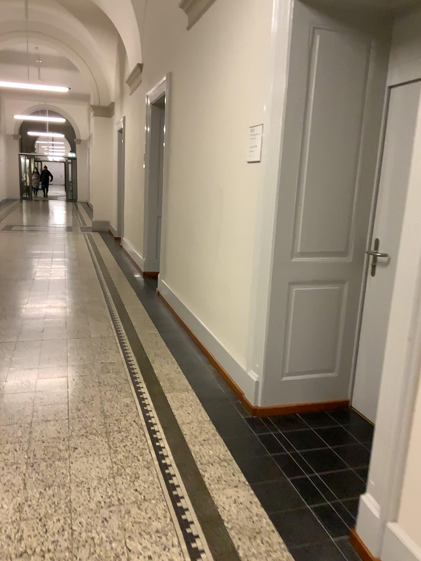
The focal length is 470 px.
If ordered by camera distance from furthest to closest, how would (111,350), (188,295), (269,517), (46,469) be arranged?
(188,295) > (111,350) > (46,469) > (269,517)

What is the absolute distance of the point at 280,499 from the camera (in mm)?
2084

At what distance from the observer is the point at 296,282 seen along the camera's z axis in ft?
8.93

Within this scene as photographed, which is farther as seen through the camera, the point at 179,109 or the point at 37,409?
the point at 179,109

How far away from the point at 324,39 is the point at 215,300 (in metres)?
1.98

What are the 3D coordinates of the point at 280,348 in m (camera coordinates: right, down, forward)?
(0.42, 0.44, 2.78)

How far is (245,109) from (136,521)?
8.01 ft

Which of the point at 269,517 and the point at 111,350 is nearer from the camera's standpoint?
the point at 269,517

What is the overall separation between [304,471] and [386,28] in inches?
94.0

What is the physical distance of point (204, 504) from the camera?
2.03 metres

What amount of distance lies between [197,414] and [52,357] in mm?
1383

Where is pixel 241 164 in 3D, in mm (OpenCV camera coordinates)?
(212, -738, 3121)

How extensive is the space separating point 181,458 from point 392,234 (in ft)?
5.55

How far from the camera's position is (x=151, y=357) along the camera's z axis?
3.65m

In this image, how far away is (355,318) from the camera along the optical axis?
2.90 m

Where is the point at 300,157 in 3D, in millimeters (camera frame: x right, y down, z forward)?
(502, -645, 2572)

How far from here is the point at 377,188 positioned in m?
2.75

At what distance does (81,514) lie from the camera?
1933 millimetres

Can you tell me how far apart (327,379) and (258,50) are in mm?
2068

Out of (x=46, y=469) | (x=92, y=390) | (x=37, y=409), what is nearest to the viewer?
(x=46, y=469)

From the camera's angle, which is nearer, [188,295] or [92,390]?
[92,390]

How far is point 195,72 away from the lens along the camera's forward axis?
4.25m

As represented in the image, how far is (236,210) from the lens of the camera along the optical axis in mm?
3230
